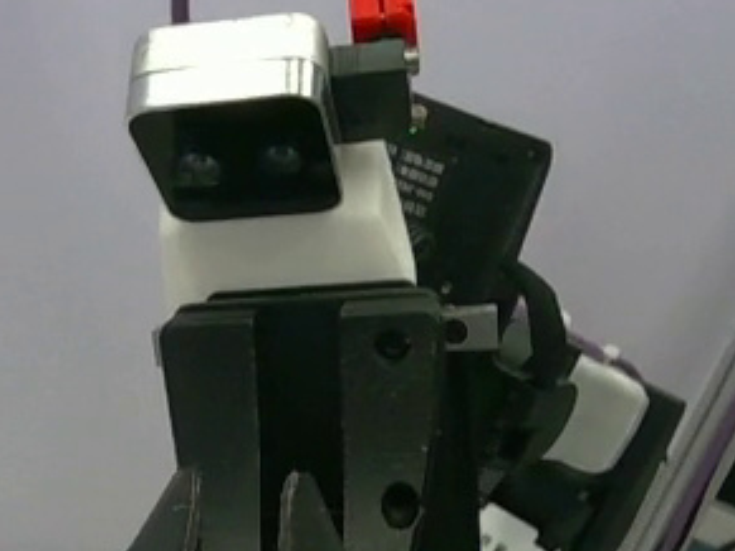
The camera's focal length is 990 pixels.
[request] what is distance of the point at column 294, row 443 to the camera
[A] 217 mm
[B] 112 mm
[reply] A
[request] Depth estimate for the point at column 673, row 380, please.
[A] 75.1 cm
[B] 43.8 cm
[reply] A
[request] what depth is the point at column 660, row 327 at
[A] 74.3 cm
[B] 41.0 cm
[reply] A
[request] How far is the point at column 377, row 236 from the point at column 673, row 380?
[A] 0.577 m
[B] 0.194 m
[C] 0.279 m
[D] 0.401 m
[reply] A
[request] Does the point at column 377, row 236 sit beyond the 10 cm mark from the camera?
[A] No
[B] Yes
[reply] B
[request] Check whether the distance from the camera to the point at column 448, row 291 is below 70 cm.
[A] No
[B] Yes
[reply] B
